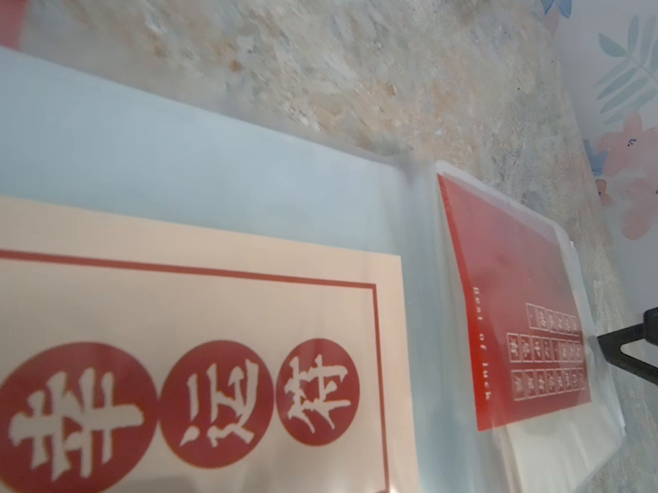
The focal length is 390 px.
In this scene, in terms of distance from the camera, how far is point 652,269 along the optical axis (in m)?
0.474

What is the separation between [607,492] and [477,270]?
0.821 feet

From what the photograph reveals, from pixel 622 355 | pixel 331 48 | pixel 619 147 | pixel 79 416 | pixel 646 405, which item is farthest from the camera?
pixel 619 147

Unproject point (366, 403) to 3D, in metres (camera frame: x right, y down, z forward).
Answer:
(0.013, 0.051, 0.128)

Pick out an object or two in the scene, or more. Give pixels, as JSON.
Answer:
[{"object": "photo album", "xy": [165, 142]}]

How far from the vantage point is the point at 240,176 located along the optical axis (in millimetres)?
130

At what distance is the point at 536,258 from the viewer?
209 millimetres

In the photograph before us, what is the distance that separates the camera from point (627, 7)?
0.480 meters

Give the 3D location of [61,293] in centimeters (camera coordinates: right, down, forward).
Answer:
(-5.7, 1.0, 8.6)

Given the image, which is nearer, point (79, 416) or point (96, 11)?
point (79, 416)

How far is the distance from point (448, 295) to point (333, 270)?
0.049 metres

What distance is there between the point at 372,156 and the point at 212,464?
137mm

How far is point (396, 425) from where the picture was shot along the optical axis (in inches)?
5.27

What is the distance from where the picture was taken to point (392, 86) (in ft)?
0.699

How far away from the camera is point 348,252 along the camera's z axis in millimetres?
145

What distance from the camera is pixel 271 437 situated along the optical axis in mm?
104

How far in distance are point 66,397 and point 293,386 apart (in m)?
0.055

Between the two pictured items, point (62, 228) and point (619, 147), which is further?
point (619, 147)
